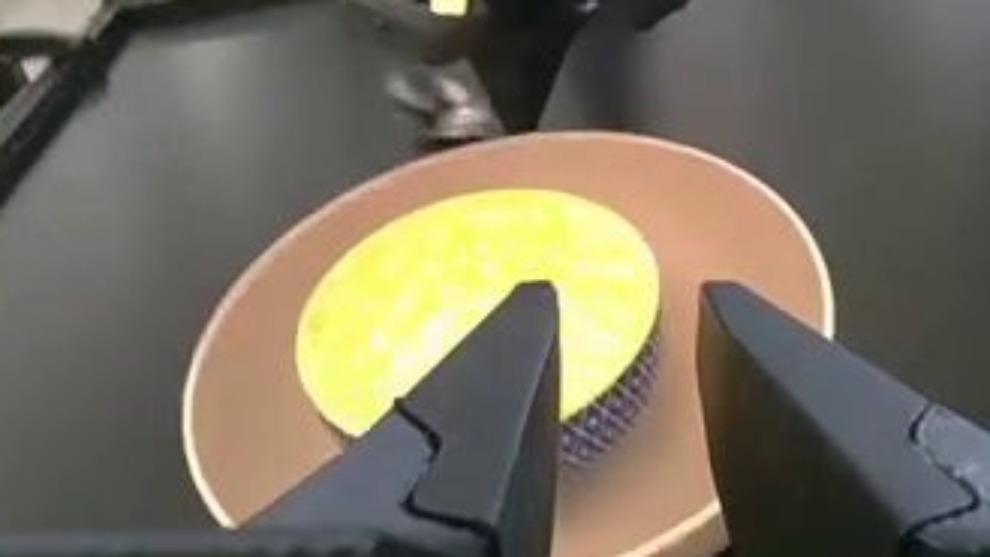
What's the approach distance from the fingertips to the yellow dish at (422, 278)?
Options: 74.7 cm | 20.0 cm | 144.4 cm | 38.6 cm
20.0 cm
How far is the yellow dish laterally from where the fingertips are?
Options: right: 5.3 cm | left: 5.3 cm
left: 5.3 cm
